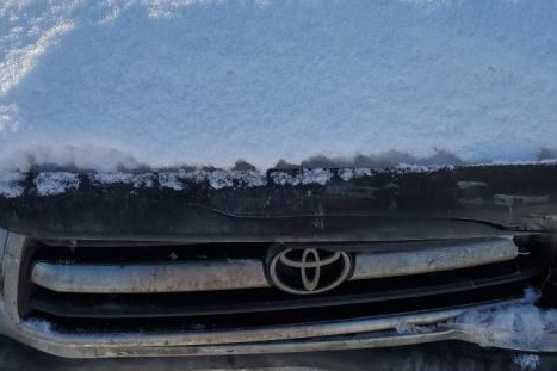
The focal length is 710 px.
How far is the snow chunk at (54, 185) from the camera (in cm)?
140.4
